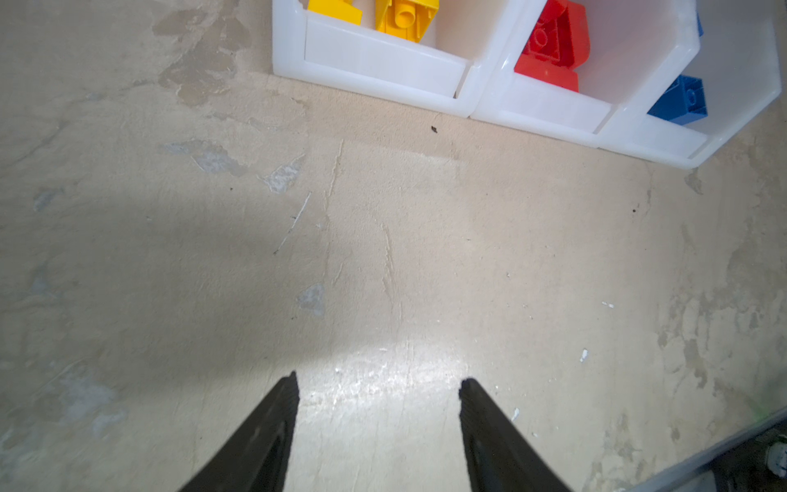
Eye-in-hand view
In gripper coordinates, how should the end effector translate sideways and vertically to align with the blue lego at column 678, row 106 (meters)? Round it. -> Move 0.24 meters to the right and 0.08 meters up.
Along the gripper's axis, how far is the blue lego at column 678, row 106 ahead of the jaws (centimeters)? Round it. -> 18 centimeters ahead.
